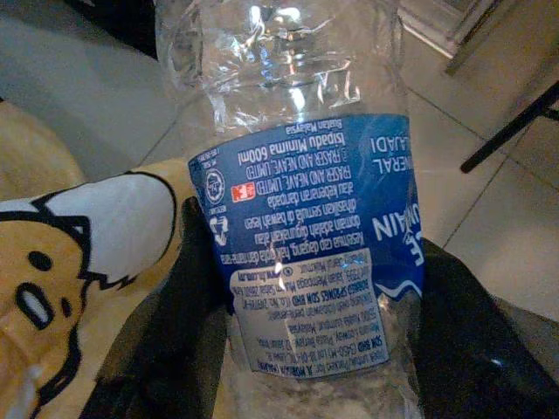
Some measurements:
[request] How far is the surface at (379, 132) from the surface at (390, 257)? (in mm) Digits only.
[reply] 25
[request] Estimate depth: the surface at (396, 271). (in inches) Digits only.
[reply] 2.7
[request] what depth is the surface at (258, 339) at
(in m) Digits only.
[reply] 0.073
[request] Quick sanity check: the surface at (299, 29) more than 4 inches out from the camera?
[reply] Nope
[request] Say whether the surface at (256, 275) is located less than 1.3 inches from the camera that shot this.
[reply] Nope
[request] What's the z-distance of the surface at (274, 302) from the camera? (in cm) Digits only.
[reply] 7.0
